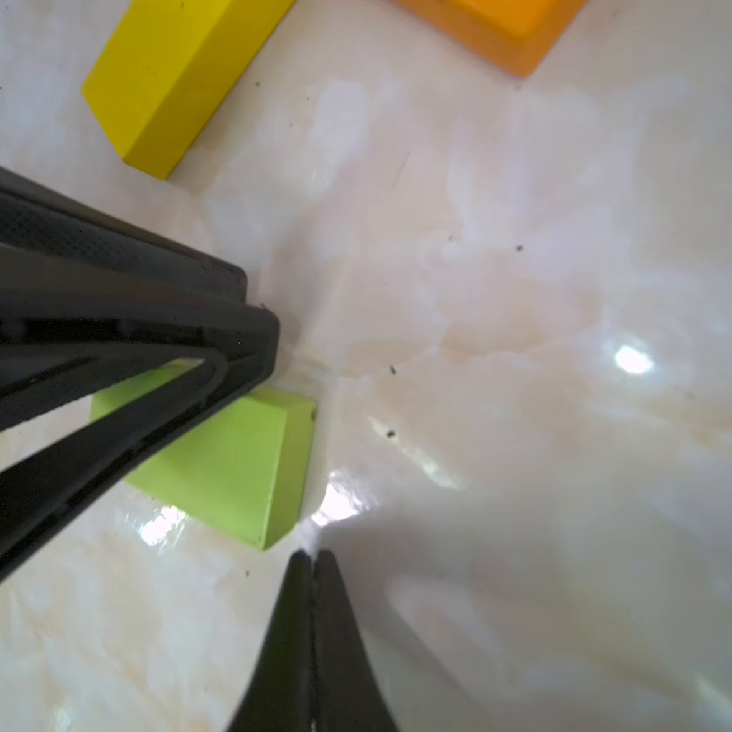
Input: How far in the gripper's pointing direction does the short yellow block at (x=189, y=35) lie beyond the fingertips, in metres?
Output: 0.058 metres
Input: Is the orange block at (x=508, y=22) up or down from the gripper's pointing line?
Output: Up
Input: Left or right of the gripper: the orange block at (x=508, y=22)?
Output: Right
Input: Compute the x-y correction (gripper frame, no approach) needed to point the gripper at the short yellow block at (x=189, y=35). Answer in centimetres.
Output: Left: 3.3 centimetres / up: 10.5 centimetres
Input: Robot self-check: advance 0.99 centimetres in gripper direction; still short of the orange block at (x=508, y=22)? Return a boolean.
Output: True
